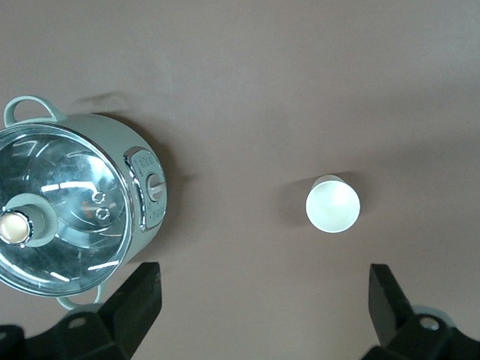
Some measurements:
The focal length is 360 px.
Do I correct left or right to get aligned with the cup?
Right.
How far does the hand need to go straight ahead to be even with the cup?
33.8 centimetres.
